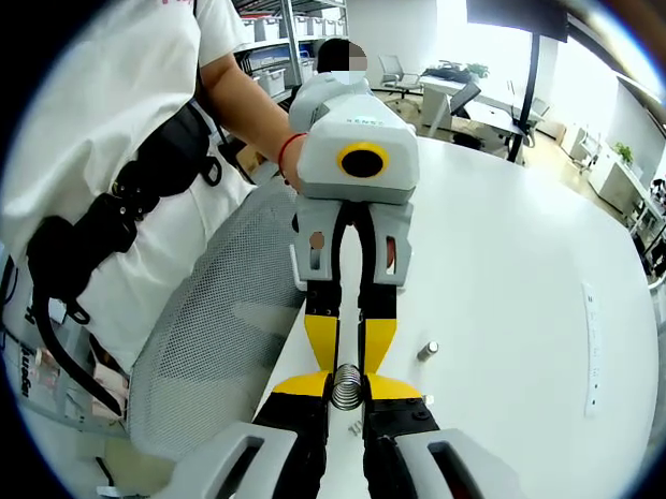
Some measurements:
please estimate depth for the surface at [406, 314]

12.2in

Is the surface at [352, 189] or the surface at [234, 377] the nearer one?

The surface at [352, 189]

Say how much deeper the surface at [452, 314] sits than the surface at [179, 216].

4.6in

How far are the surface at [318, 192] and the surface at [404, 211] from each other?

2.4in

Compute the depth of the surface at [404, 211] in camera coordinates.

6.1in

Is the surface at [318, 192] less than 10in from the camera?

Yes

